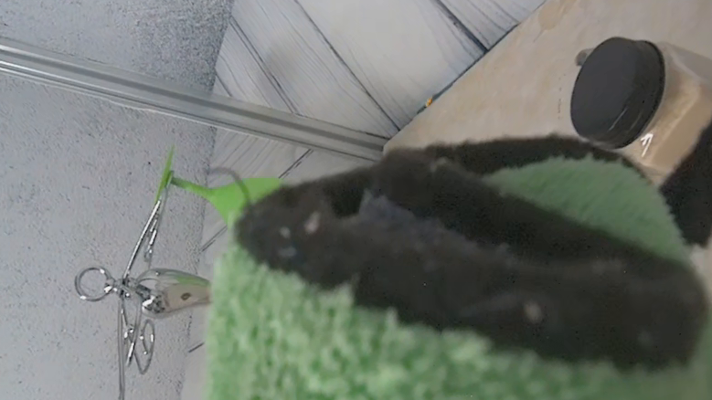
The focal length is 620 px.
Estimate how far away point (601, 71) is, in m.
0.26
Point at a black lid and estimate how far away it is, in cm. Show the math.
Location: (617, 88)
Endpoints: (575, 80), (661, 103)
Span in pixels = √((661 − 575)² + (103 − 80)²) = 89 px
Actual span ≈ 3.8 cm
Depth = focal length × actual span ÷ span in pixels = 620 × 3.8 ÷ 89 = 26.5 cm
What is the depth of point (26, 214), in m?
0.73
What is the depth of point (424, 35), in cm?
60.2
